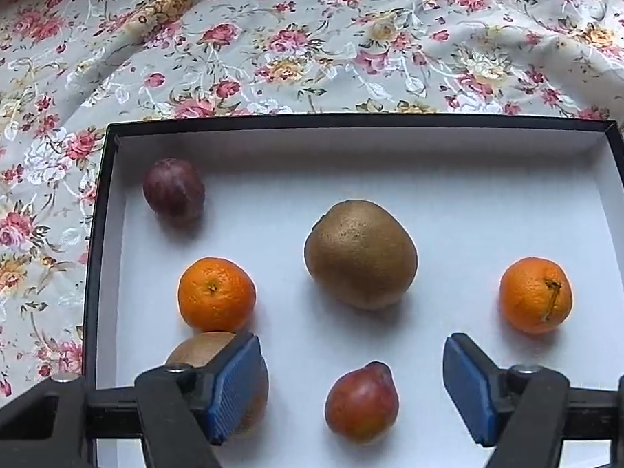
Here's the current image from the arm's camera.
[request] If you covered the left half of this photo with your hand, would most of the shallow white-lined black box seen at <612, 188> still be visible?
[reply] yes
[request] Which side edge, right or left, could the shallow white-lined black box seen at <612, 188> reach only after the longer sideways trip?
[reply] left
